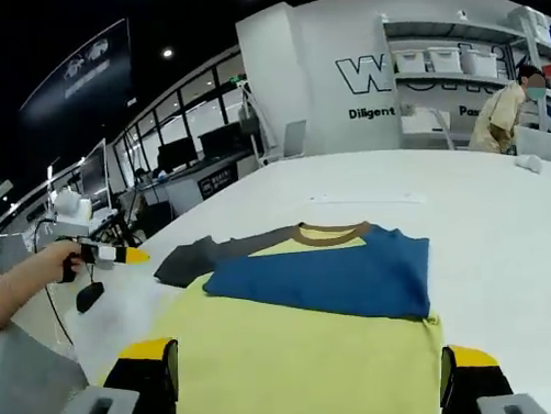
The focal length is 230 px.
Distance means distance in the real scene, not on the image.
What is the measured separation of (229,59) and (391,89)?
2.591 m

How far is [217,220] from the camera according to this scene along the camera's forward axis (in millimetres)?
616

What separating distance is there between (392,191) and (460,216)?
189mm

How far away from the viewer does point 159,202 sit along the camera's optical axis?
8.119 ft

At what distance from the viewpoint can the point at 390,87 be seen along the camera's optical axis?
6.894 ft

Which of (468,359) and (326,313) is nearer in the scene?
(468,359)

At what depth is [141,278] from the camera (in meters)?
0.428

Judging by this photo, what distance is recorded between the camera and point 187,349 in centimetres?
22.1

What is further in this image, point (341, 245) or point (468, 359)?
point (341, 245)

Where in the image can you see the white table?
(521, 228)

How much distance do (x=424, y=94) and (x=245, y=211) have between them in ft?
8.076

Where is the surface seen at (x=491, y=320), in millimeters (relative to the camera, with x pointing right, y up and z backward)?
(211, -103, -132)

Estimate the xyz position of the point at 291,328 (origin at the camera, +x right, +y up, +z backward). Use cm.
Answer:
(1.5, -12.7, -21.8)

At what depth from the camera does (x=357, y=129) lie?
246.5 cm

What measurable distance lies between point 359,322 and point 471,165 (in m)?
0.716

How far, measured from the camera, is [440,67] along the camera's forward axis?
4.344 feet

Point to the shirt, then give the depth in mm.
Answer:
[307, 378], 158 mm

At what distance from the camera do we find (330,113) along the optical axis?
254.0 cm
